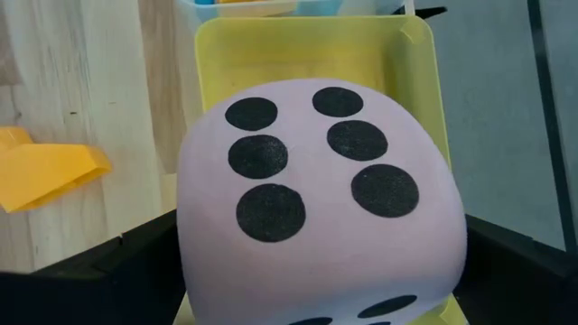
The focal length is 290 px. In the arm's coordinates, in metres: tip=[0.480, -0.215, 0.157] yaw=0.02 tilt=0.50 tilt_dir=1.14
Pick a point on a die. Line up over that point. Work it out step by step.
Die: pixel (315, 217)
Spot straight below the gripper: (316, 213)
Error right in the image: about -0.013 m
Error up in the image: about 0.002 m
Image right, in the arm's axes = (cos(yaw), sin(yaw)) = (cos(0.02), sin(0.02)) = (1.000, 0.020)
Image up, in the arm's axes = (-sin(yaw), cos(yaw)) = (-0.020, 1.000)
Move = error right * image right + error up * image up = -0.013 * (1.000, 0.020) + 0.002 * (-0.020, 1.000) = (-0.013, 0.002) m
New position = tip + move = (0.480, -0.215) + (-0.013, 0.002) = (0.467, -0.213) m
Length of the move = sqrt((-0.013)^2 + 0.002^2) = 0.013 m
Lined up before moving (within 0.02 m)? 0.013 < 0.02, so yes
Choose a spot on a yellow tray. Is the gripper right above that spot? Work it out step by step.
Yellow tray: pixel (270, 54)
Spot straight below the gripper: (316, 213)
Error right in the image: about 0.007 m, after correcting for the viewing angle (in raw pixels, the point is left of the landing spot)
Error up in the image: about 0.130 m
Image right, in the arm's axes = (cos(yaw), sin(yaw)) = (cos(0.02), sin(0.02)) = (1.000, 0.020)
Image up, in the arm's axes = (-sin(yaw), cos(yaw)) = (-0.020, 1.000)
Move = error right * image right + error up * image up = 0.007 * (1.000, 0.020) + 0.130 * (-0.020, 1.000) = (0.004, 0.130) m
New position = tip + move = (0.480, -0.215) + (0.004, 0.130) = (0.484, -0.085) m
Length of the move = sqrt(0.004^2 + 0.130^2) = 0.130 m
Lined up (within 0.02 m)? 0.130 >= 0.02, so no
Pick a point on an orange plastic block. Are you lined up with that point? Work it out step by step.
Orange plastic block: pixel (45, 171)
Spot straight below the gripper: (316, 213)
Error right in the image: about -0.155 m
Error up in the image: about 0.022 m
Image right, in the arm's axes = (cos(yaw), sin(yaw)) = (cos(0.02), sin(0.02)) = (1.000, 0.020)
Image up, in the arm's axes = (-sin(yaw), cos(yaw)) = (-0.020, 1.000)
Move = error right * image right + error up * image up = -0.155 * (1.000, 0.020) + 0.022 * (-0.020, 1.000) = (-0.155, 0.019) m
New position = tip + move = (0.480, -0.215) + (-0.155, 0.019) = (0.325, -0.196) m
Length of the move = sqrt((-0.155)^2 + 0.019^2) = 0.156 m
Lined up (within 0.02 m)? 0.156 >= 0.02, so no
